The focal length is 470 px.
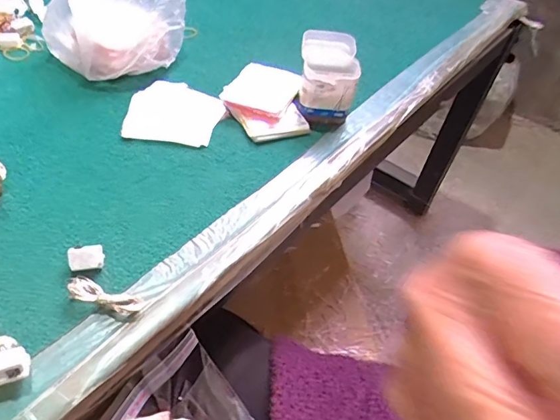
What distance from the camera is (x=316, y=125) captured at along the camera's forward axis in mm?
586

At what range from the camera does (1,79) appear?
0.578 meters

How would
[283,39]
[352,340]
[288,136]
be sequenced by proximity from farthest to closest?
1. [352,340]
2. [283,39]
3. [288,136]

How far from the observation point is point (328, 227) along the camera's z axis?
1.033 meters

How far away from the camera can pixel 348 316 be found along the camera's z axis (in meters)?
0.875

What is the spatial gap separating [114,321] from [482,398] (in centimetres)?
31.6

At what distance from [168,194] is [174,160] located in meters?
0.051

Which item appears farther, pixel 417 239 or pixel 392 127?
pixel 417 239

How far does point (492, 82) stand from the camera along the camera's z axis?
1.488 metres

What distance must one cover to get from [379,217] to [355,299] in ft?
1.663

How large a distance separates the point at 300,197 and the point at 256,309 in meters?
0.380

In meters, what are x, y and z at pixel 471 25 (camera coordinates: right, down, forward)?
(0.343, -0.333, 0.870)

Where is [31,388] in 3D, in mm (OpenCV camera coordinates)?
(-177, 127, 327)

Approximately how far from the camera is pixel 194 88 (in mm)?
617

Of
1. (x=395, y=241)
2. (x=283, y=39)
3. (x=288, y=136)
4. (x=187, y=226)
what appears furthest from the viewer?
(x=395, y=241)

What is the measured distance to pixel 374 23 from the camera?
0.848 metres

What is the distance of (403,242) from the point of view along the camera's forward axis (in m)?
1.341

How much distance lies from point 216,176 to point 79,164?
14.5cm

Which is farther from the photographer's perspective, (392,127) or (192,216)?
(392,127)

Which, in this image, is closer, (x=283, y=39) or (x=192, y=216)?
(x=192, y=216)

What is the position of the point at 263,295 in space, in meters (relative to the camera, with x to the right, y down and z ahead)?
(-0.031, 0.156, 0.856)

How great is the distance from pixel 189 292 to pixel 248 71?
1.097 feet

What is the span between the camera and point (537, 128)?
5.719 feet
